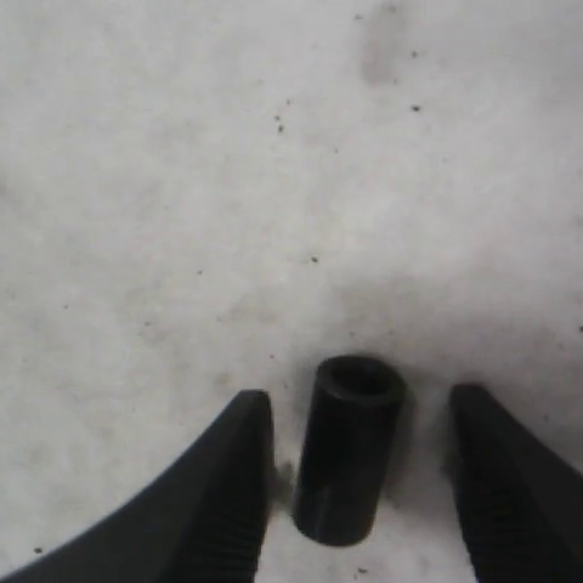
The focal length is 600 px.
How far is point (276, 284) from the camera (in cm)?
12.7
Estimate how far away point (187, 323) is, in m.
0.14
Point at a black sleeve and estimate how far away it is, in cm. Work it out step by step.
Position in the image: (350, 450)
Edges: (329, 546), (367, 356)
Span in the image = √((367 − 329)² + (546 − 356)²) = 194 px
Physical span ≈ 3.9 cm
Distance = focal length × physical span / span in the image = 600 × 3.9 / 194 = 12.1 cm
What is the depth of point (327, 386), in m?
0.12
